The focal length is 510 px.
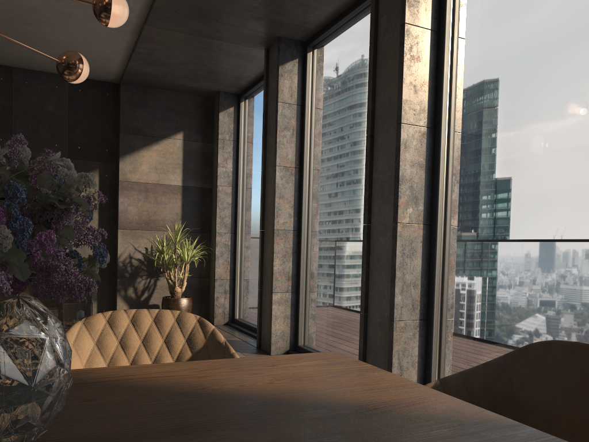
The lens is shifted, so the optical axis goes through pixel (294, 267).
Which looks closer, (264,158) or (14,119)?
(264,158)

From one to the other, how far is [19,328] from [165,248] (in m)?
5.74

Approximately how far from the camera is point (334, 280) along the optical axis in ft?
14.4

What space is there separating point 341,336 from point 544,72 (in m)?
2.47

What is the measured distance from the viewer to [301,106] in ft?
16.0

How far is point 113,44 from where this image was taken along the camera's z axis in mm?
5197

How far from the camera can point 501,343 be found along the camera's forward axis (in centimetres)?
274

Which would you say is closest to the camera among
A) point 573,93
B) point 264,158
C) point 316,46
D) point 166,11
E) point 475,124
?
point 573,93

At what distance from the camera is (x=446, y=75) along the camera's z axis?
3128 mm

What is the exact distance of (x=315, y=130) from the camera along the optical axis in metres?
4.72

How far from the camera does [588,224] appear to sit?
2.30 meters

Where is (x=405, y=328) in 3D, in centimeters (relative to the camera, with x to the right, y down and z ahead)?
(69, 38, 316)

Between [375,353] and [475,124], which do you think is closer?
[475,124]

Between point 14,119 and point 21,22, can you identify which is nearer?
point 21,22

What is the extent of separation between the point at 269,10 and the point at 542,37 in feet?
8.06

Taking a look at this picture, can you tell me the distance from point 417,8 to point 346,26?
1.28m

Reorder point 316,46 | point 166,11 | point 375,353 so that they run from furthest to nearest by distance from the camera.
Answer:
point 316,46 → point 166,11 → point 375,353

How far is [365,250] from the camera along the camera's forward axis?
3406 mm

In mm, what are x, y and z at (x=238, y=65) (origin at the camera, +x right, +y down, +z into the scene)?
(-606, -2206, 5543)

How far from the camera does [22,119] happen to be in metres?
6.01

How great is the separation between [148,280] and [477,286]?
466 cm

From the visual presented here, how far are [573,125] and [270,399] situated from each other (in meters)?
2.20

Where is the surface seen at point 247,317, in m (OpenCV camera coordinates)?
(-0.59, 0.63, 6.33)
